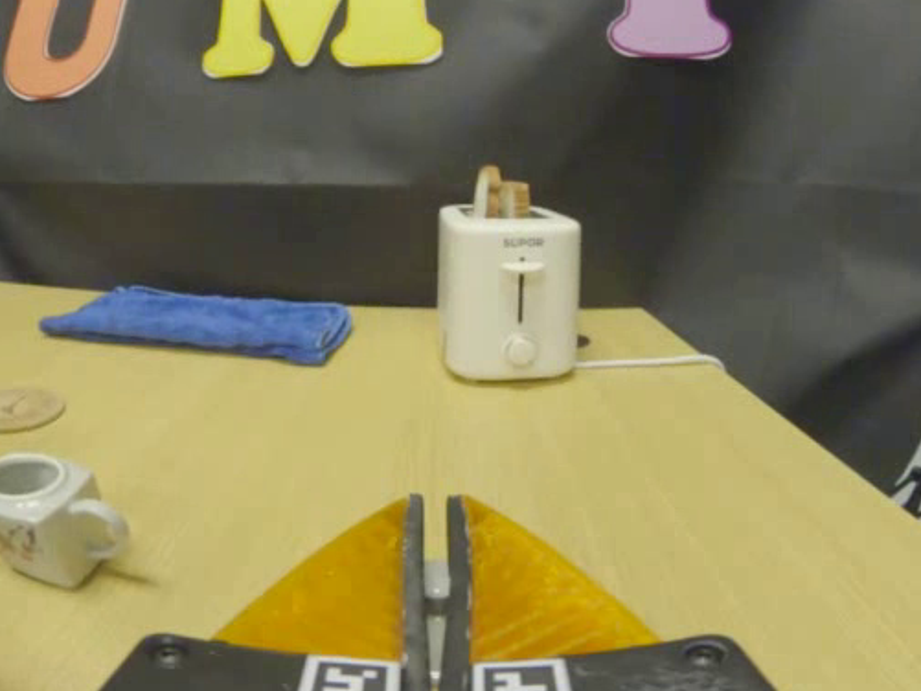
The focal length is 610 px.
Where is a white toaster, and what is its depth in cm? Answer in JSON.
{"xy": [510, 289], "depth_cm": 55.2}
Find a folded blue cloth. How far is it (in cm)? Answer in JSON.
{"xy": [197, 322], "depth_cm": 66.7}
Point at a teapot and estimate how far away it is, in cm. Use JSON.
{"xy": [39, 513], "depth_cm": 20.5}
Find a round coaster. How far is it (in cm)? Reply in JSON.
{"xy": [13, 408], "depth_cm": 43.3}
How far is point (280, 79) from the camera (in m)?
0.828
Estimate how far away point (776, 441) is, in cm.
39.1
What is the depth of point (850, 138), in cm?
63.1
